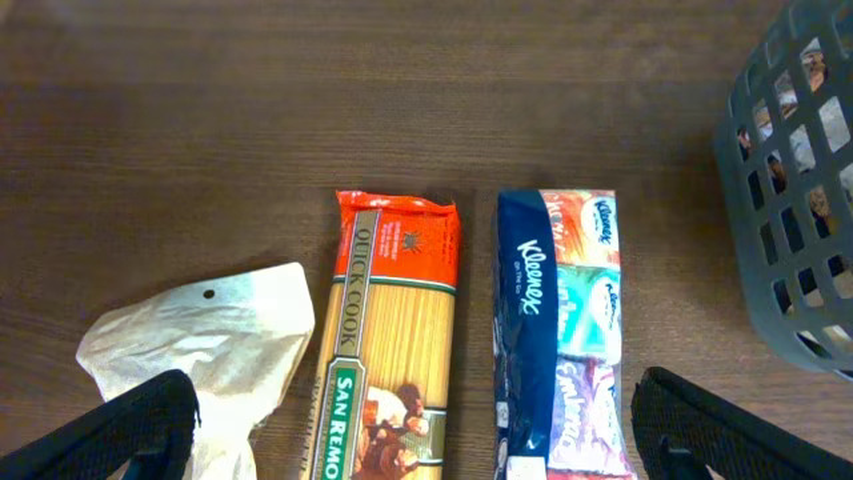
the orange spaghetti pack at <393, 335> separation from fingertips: 18.0 cm
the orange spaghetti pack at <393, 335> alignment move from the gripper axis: 2.0 cm to the left and 10.1 cm down
